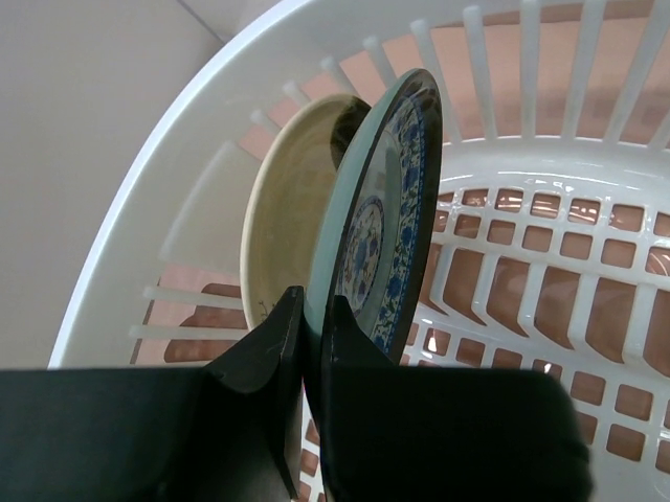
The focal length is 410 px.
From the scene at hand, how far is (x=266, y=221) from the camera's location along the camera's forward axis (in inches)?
7.14

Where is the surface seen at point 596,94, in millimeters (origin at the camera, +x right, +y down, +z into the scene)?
(125, -77, 195)

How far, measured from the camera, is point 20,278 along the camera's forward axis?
313 mm

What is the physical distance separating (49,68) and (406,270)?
301mm

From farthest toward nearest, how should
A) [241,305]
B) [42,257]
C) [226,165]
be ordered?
[42,257], [241,305], [226,165]

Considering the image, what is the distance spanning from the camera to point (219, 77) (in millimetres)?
183

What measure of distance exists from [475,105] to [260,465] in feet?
0.71

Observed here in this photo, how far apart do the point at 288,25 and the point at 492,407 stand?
0.18 meters

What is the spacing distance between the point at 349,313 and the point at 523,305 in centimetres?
13.2

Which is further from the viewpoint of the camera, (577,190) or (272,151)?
(577,190)

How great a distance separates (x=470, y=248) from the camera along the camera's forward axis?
26.9cm

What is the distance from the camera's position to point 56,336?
1.130 feet

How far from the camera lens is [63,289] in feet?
1.12

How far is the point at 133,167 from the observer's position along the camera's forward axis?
194mm

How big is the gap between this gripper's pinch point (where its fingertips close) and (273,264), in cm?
5.4

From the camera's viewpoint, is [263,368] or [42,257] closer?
[263,368]

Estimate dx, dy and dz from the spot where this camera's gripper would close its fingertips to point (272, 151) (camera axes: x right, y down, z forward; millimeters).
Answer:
(-19, -58, 16)

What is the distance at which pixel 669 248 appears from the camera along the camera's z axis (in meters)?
0.23

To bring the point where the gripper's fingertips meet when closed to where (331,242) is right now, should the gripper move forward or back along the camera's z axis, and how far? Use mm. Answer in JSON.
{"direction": "back", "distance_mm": 44}

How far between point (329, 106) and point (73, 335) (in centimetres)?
16.2

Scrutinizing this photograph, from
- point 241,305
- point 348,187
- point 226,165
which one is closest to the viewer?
point 348,187

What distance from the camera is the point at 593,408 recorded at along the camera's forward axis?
0.23 metres

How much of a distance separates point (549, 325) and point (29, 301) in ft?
1.21

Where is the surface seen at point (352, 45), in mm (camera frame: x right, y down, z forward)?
(8, -95, 186)

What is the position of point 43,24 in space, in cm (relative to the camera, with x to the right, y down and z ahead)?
(-21.0, -16.6, 29.4)

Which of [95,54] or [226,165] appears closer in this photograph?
[226,165]

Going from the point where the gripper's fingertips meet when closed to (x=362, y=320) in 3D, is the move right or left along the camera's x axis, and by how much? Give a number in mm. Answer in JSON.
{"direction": "right", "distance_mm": 19}
